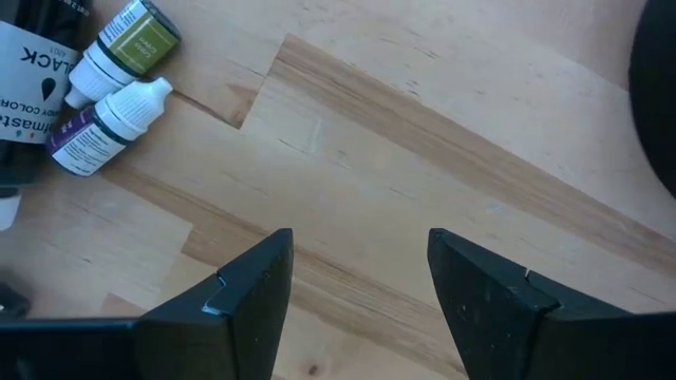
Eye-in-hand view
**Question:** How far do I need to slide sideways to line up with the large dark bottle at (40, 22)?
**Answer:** Should be 108 millimetres left.

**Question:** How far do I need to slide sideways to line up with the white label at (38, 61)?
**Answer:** Should be 110 millimetres left.

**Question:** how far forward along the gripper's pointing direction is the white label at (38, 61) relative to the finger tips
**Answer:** 26 millimetres ahead.

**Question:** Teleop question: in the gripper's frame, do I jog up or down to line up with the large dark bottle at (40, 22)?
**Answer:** Go up.

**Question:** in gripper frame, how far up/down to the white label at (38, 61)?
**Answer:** The gripper should go 56 millimetres up.

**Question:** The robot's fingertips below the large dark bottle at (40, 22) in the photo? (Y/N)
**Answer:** Y.

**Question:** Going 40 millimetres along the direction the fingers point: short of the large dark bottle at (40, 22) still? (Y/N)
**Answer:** N

